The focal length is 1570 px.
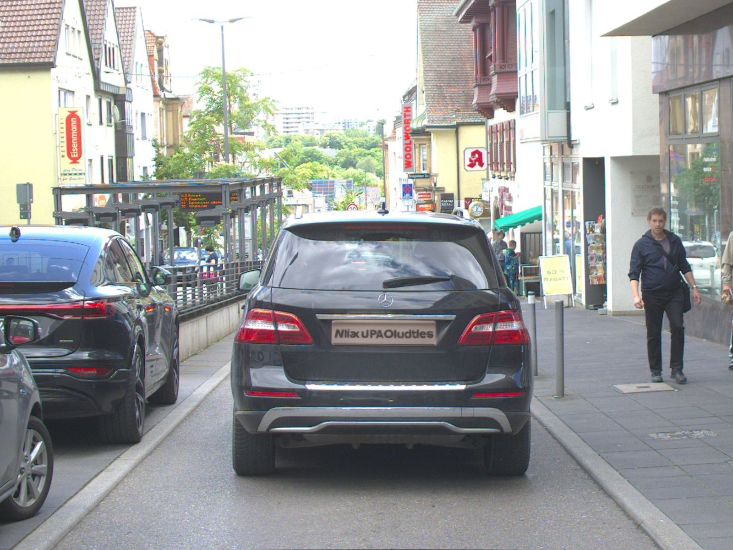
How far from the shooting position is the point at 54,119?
61.1m

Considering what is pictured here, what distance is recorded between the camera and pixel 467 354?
933 cm

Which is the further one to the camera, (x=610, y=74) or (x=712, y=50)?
(x=610, y=74)

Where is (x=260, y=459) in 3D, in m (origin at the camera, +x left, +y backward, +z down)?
(0.66, -9.87, 1.15)

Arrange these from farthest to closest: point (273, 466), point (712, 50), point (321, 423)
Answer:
point (712, 50), point (273, 466), point (321, 423)

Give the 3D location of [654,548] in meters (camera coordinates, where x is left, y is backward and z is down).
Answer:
(-1.45, -7.90, 1.37)

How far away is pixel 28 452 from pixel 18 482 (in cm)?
31

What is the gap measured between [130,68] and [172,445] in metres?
67.0

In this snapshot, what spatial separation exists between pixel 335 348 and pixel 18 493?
2.17 metres

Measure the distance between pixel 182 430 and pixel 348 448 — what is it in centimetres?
314

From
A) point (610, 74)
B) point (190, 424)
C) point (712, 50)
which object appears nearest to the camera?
point (190, 424)

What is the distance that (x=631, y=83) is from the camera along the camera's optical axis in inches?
1107

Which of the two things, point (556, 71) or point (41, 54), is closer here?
point (556, 71)

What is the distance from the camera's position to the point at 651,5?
2024cm

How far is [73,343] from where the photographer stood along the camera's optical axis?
1088cm

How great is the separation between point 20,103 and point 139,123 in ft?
54.3

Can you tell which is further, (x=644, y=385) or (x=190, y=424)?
(x=644, y=385)

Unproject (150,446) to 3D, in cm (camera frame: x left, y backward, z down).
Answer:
(158, -1148, 124)

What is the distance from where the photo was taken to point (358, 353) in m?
9.31

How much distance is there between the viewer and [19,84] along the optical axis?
61098 millimetres

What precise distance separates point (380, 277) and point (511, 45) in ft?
119

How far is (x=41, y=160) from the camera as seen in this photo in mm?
61278

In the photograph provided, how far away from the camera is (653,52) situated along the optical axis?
26.2 metres
